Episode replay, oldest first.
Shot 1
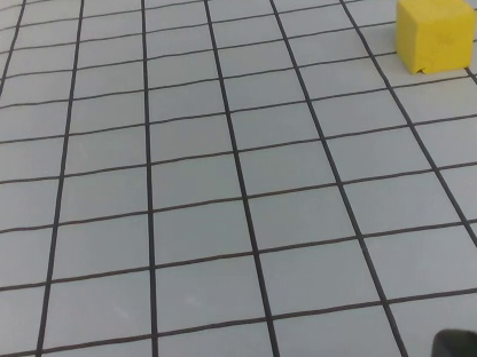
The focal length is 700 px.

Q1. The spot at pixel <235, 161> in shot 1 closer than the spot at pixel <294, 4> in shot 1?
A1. Yes.

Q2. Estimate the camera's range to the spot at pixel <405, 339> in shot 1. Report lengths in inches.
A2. ~10.9 in.

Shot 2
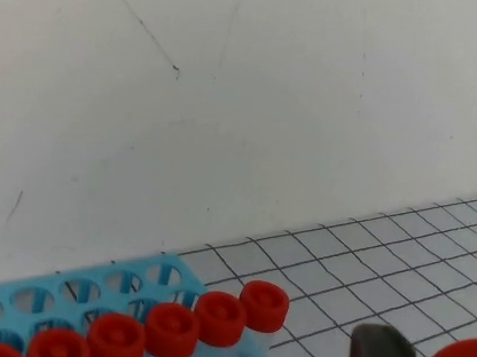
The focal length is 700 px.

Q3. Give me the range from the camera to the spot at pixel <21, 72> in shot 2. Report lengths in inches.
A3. ~17.0 in.

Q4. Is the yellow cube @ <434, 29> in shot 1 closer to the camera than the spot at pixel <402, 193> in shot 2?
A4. Yes.

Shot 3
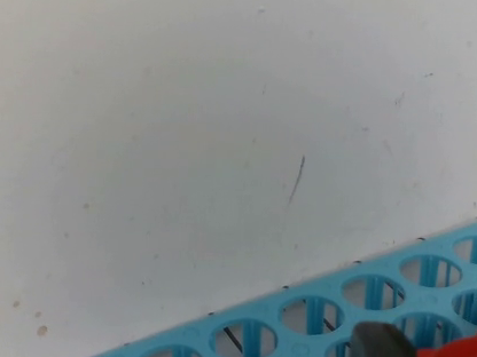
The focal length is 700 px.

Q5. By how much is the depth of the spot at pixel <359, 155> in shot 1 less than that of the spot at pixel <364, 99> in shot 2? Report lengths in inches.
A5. 10.8 in.

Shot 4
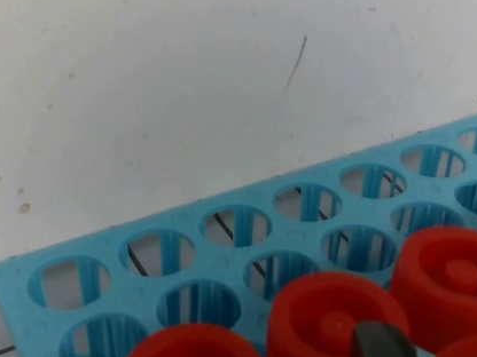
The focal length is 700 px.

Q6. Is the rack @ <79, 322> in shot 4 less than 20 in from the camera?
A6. Yes.

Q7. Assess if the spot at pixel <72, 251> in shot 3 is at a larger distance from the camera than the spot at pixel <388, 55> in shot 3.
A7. No.

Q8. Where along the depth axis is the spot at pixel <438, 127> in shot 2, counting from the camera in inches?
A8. ~29.3 in.

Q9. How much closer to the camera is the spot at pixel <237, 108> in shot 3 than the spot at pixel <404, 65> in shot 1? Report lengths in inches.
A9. 4.4 in.

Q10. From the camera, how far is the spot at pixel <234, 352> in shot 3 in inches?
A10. ~12.7 in.

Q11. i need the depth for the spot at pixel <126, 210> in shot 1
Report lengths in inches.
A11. ~13.8 in.

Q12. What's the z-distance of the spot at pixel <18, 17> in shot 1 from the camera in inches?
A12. ~21.5 in.

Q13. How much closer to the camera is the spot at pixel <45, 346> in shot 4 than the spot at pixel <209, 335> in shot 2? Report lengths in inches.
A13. 6.2 in.

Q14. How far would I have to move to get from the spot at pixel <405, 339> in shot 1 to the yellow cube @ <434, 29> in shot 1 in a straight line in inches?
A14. ~8.0 in.

